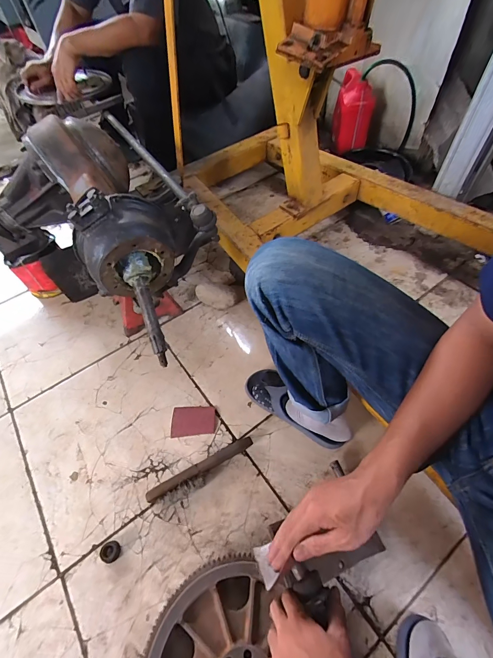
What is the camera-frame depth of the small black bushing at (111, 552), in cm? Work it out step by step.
Edges: (110, 540), (110, 564)
Actual size across the line of sight ≈ 4.4 cm
Size in pixels = 564 − 540 = 24 px
Focal length ≈ 320 px
Depth = focal length × actual size ÷ size in pixels = 320 × 4.4 ÷ 24 = 58.7 cm
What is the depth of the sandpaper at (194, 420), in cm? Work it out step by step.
Edges: (171, 423), (217, 421)
Actual size across the line of sight ≈ 11.1 cm
Size in pixels = √((217 − 171)² + (423 − 421)²) = 46 px
Depth = focal length × actual size ÷ size in pixels = 320 × 11.1 ÷ 46 = 77.2 cm
